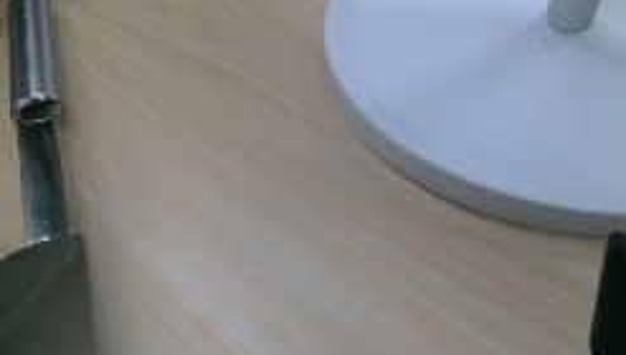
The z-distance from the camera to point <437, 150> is 0.20 m.
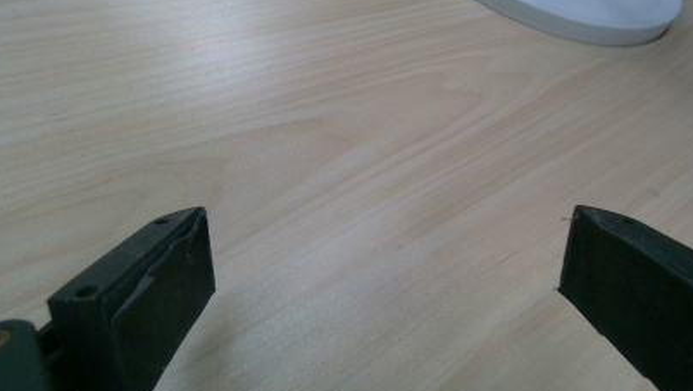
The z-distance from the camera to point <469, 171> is 0.17 m.
